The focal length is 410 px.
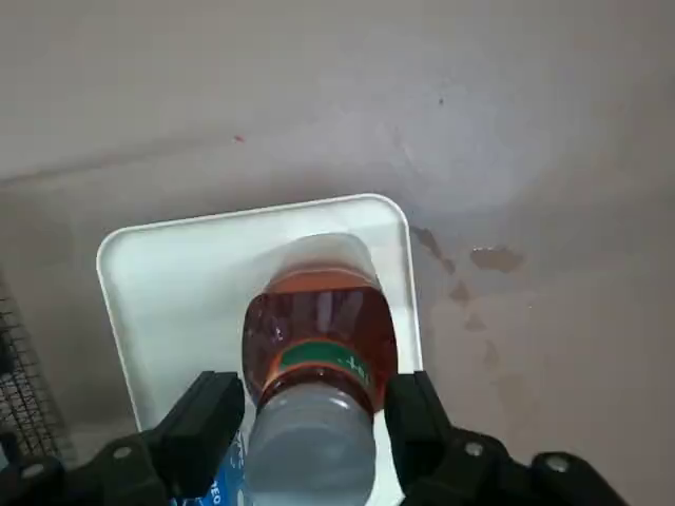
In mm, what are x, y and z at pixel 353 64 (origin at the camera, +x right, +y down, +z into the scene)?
(11, -157, 330)

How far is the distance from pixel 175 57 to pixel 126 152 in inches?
3.47

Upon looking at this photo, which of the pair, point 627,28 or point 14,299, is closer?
point 627,28

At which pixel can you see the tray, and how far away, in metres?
[169, 285], 0.362 metres

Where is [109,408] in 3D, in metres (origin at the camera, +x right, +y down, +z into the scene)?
(-0.221, 0.144, 0.385)

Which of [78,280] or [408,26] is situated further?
[78,280]

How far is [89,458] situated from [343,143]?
38.7 cm

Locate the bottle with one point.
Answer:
(320,349)

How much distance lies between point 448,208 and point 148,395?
32.7 centimetres

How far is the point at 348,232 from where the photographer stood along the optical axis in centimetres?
35.4

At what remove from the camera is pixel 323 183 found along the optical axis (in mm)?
348

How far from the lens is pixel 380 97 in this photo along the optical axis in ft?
1.100

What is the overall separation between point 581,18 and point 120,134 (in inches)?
15.27

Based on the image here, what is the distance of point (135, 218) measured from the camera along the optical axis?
35.1 centimetres

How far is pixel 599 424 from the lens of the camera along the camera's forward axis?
39.7cm

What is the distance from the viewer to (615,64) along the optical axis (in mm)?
333

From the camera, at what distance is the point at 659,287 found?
0.370m

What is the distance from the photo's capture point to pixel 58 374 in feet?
1.240
